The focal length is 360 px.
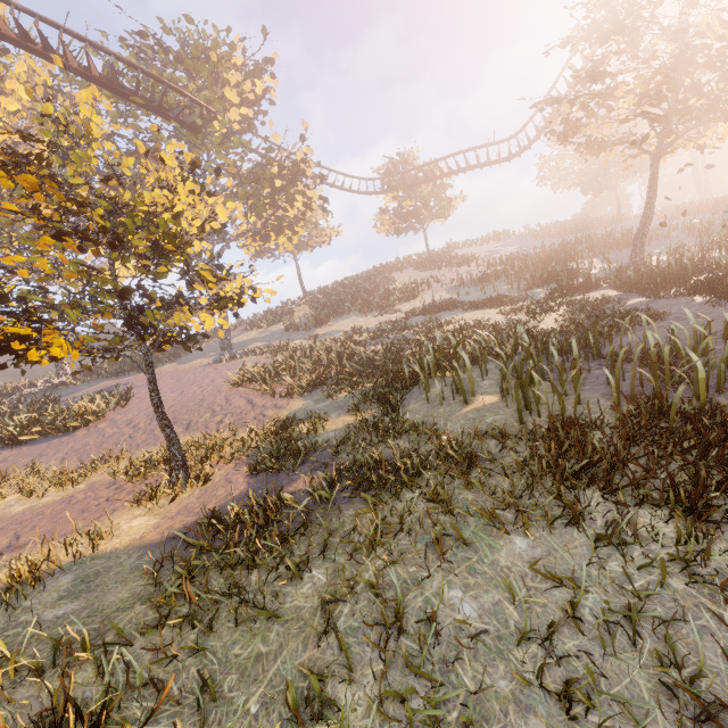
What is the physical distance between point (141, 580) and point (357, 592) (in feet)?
8.31

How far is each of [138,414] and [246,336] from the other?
19456 millimetres

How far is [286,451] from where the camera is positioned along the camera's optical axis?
7285 millimetres

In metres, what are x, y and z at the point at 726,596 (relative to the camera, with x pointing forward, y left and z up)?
(2.87, -2.86, -1.83)

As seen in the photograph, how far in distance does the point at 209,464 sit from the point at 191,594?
16.2 feet

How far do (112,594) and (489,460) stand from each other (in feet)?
16.1

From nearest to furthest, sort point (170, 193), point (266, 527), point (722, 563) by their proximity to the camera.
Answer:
point (722, 563) < point (266, 527) < point (170, 193)

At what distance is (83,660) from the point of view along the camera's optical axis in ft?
10.3

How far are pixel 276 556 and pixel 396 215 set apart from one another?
38552 millimetres

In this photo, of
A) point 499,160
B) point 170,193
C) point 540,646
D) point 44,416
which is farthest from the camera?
point 499,160

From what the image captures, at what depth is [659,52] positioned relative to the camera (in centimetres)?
1948

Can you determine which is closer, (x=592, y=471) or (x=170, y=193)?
(x=592, y=471)

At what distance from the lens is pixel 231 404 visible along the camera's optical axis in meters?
12.8

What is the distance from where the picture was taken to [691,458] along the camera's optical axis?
449cm

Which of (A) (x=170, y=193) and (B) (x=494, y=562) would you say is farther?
(A) (x=170, y=193)

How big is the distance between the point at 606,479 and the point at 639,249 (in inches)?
803

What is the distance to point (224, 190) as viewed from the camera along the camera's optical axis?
72.3ft

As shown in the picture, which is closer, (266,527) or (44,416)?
(266,527)

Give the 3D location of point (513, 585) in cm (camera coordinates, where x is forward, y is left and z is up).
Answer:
(338, -139, -206)

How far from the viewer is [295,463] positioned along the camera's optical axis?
6.79m

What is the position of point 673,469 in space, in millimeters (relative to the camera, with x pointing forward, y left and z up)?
(4027, -3430, -1164)

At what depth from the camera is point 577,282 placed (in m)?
20.2

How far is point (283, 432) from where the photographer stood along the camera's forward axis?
28.5 ft
